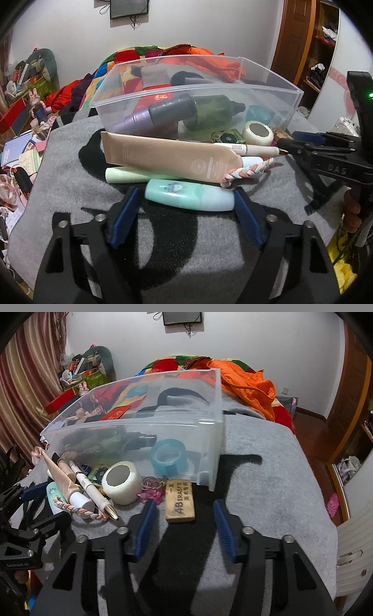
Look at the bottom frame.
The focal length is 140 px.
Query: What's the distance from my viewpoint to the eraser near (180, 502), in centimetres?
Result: ~12.0 centimetres
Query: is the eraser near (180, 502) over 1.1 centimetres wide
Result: Yes
